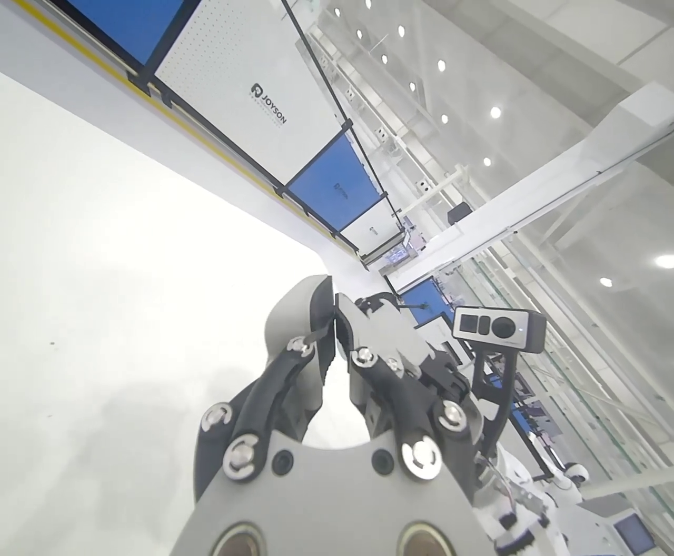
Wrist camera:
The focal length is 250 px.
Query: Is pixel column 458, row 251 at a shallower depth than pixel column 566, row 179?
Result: No.
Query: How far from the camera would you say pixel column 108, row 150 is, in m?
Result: About 0.30 m.
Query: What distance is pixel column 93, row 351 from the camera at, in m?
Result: Around 0.18 m.
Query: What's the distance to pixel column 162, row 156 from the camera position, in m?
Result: Roughly 1.23 m from the viewpoint.
